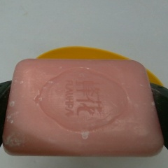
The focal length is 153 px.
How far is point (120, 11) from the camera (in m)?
0.243
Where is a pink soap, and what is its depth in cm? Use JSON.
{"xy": [80, 108], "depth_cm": 7.2}
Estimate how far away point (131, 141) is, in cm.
6.5
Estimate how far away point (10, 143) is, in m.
0.066
